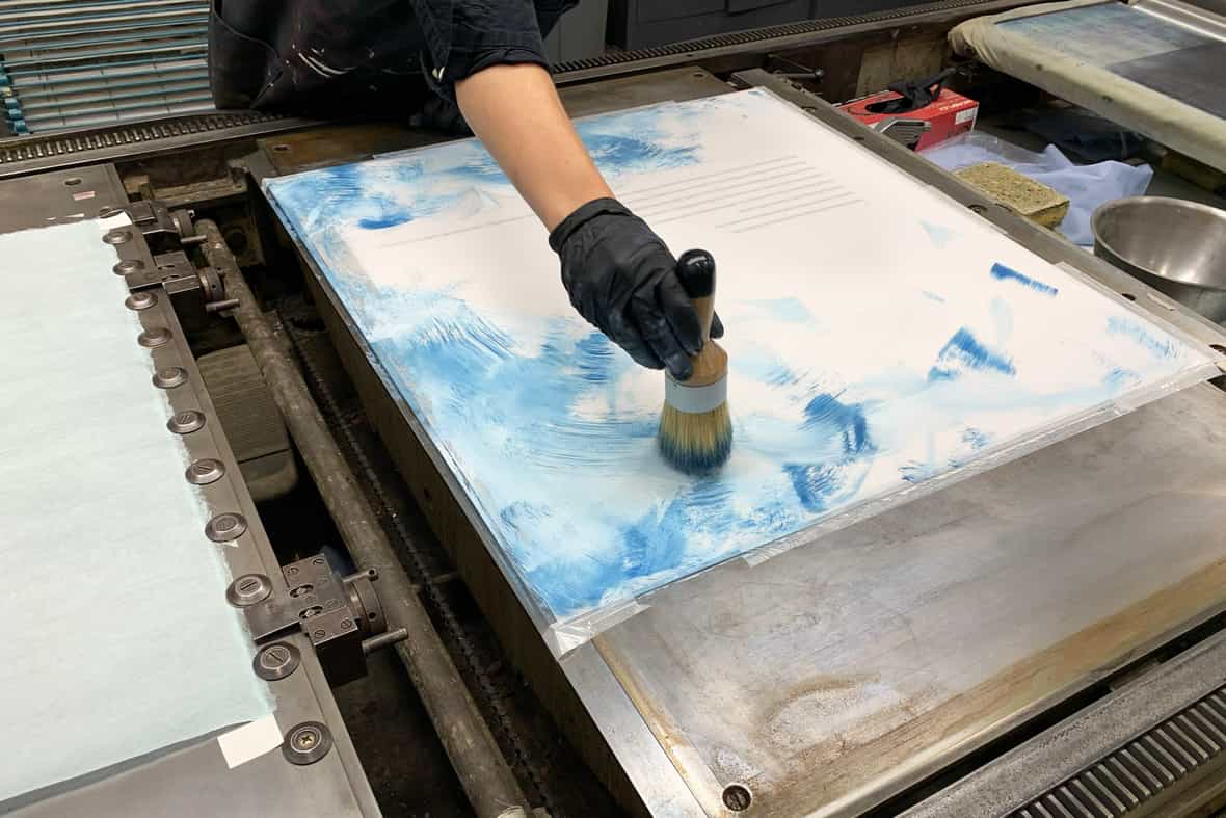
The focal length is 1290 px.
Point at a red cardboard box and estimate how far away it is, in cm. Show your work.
Location: (934, 113)
Endpoints: (838, 107), (974, 117)
Size in pixels = sqrt((974 - 838)**2 + (117 - 107)**2) = 136 px
True size ~ 20.2 cm
Depth = focal length * true size / size in pixels = 1290 * 20.2 / 136 = 191.6 cm
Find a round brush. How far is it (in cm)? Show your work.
Location: (701, 390)
Endpoints: (696, 474), (701, 251)
Size in pixels = sqrt((701 - 696)**2 + (474 - 251)**2) = 223 px
True size ~ 19.0 cm
Depth = focal length * true size / size in pixels = 1290 * 19.0 / 223 = 109.9 cm
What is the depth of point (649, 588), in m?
1.046
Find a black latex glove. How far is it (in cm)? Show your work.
Location: (629, 286)
Endpoints: (574, 212), (692, 370)
Size in pixels = sqrt((692 - 574)**2 + (370 - 212)**2) = 197 px
True size ~ 16.9 cm
Depth = focal length * true size / size in pixels = 1290 * 16.9 / 197 = 110.7 cm
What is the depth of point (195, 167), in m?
1.582
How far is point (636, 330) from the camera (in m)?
1.107
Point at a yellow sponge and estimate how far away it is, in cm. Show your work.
Location: (1017, 192)
Endpoints: (962, 168), (1067, 215)
Size in pixels = sqrt((1067 - 962)**2 + (215 - 168)**2) = 115 px
True size ~ 14.8 cm
Depth = focal length * true size / size in pixels = 1290 * 14.8 / 115 = 166.0 cm
